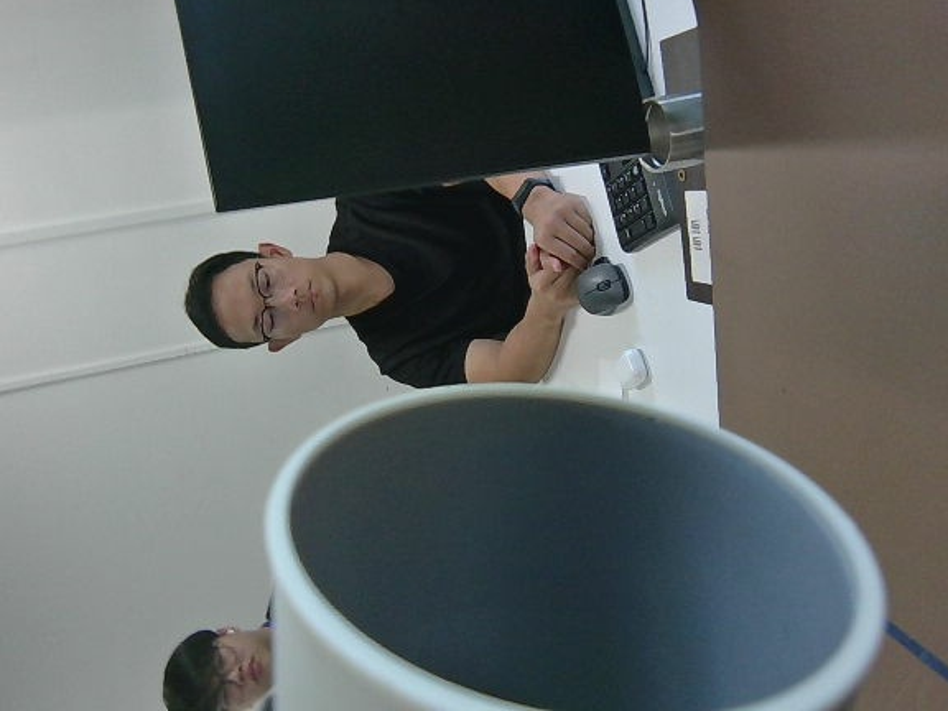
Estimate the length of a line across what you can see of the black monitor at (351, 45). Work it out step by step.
Physical size ≈ 31.8 cm
Endpoints: (188, 66), (626, 10)
Size in the image = √((626 − 188)² + (66 − 10)²) = 442 px
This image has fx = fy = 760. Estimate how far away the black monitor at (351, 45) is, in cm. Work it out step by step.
Distance from the camera = focal length × physical size / size in the image = 760 × 31.8 / 442 = 54.7 cm
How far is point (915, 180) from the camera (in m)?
0.386
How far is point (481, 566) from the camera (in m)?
0.143
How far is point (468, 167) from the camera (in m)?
0.521
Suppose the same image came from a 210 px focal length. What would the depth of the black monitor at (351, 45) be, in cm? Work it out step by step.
Distance from the camera = focal length × physical size / size in the image = 210 × 31.8 / 442 = 15.1 cm
